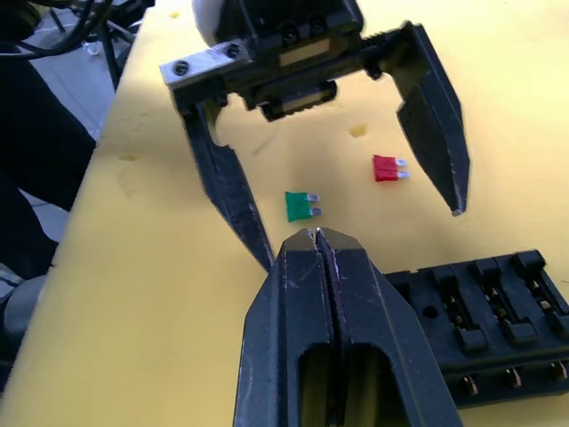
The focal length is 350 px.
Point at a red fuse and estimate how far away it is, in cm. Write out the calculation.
Position in the image: (387, 168)
Edges: (372, 168), (403, 168)
Size in pixels = 403 - 372 = 31 px
Physical size ≈ 1.9 cm
Depth = focal length * physical size / size in pixels = 350 * 1.9 / 31 = 21.5 cm
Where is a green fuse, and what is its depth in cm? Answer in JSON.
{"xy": [302, 205], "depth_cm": 19.1}
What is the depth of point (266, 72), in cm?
14.1
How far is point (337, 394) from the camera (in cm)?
6.3
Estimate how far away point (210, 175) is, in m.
0.136
